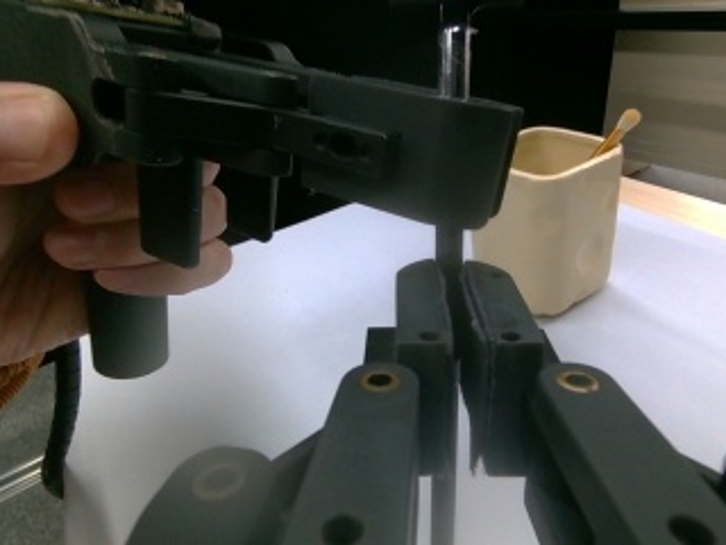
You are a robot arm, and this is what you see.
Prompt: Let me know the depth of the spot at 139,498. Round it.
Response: 0.28 metres

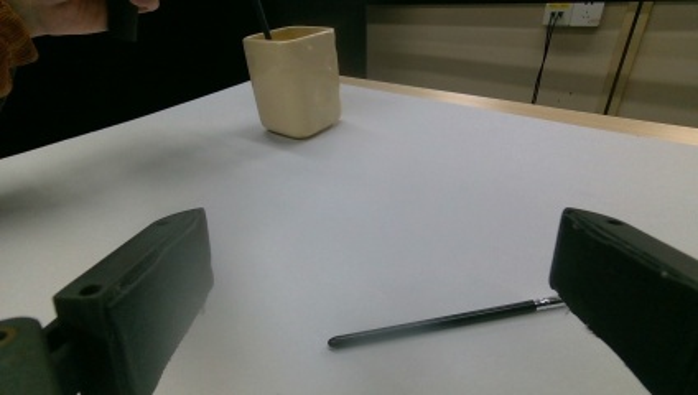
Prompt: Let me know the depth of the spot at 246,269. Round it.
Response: 0.25 metres

